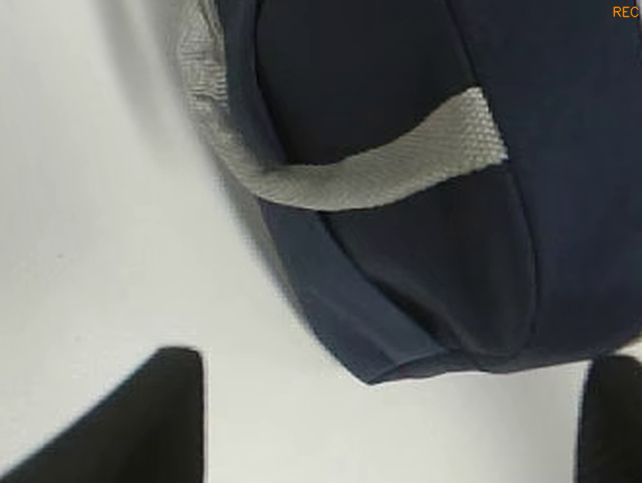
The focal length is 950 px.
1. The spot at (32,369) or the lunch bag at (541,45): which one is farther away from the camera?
the spot at (32,369)
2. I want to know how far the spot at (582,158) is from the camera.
about 24.5 cm
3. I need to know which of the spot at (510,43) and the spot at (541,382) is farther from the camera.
the spot at (541,382)
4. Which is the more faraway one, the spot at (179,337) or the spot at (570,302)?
the spot at (179,337)
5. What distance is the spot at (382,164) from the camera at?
about 28.2 cm
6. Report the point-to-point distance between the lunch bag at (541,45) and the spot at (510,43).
about 0.8 cm
